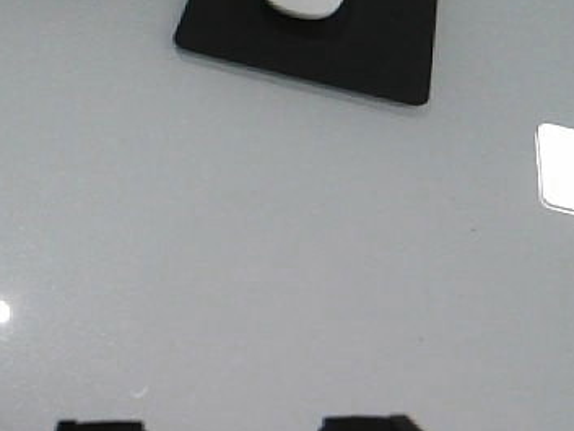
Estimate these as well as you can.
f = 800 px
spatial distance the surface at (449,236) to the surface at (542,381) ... 9 centimeters
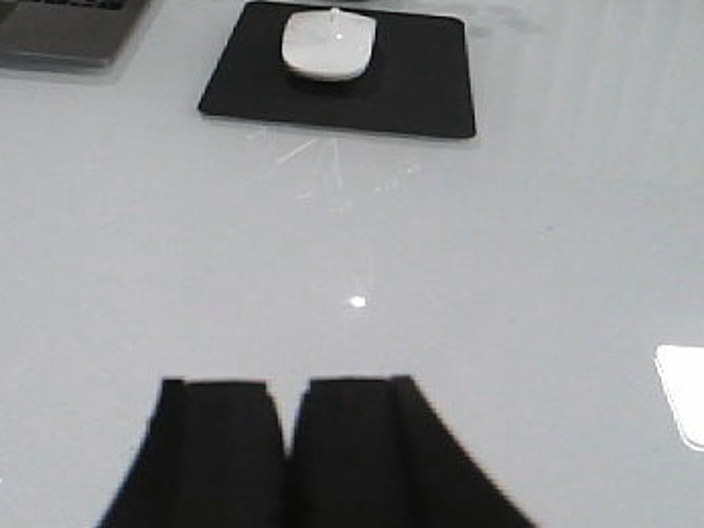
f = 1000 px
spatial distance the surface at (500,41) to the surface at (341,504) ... 65 centimeters
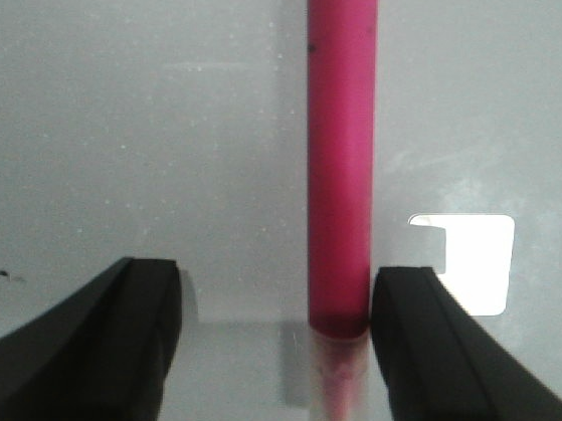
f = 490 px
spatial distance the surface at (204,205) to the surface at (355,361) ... 5 centimeters
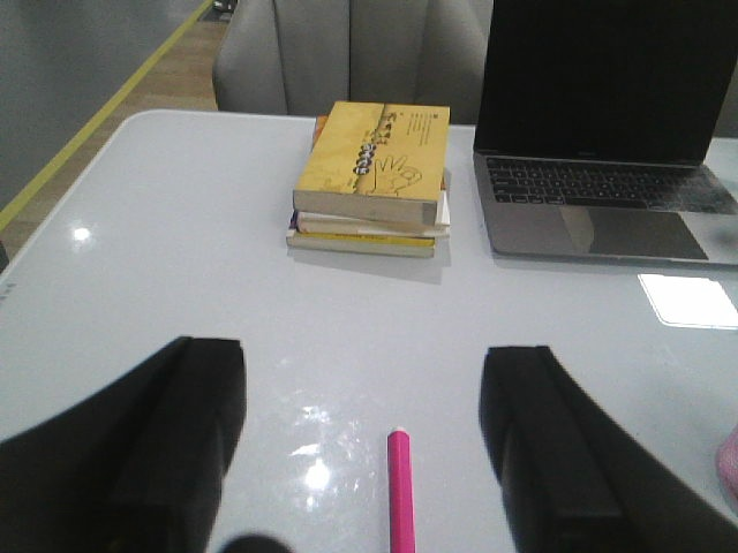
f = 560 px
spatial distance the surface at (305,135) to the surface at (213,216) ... 21 centimeters
